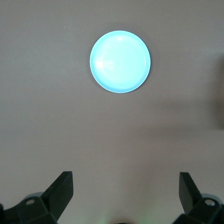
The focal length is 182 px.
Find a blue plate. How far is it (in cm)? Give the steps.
Pixel: (120, 62)
Opposite edges: (120, 30), (120, 93)
Size in pixels = 93 - 30 = 63 px
Real size ≈ 18.7 cm
Distance from the camera = focal length · real size / size in pixels = 182 · 18.7 / 63 = 54.0 cm
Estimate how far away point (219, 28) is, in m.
0.563
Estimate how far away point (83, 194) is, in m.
0.649
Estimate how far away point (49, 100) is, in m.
0.582
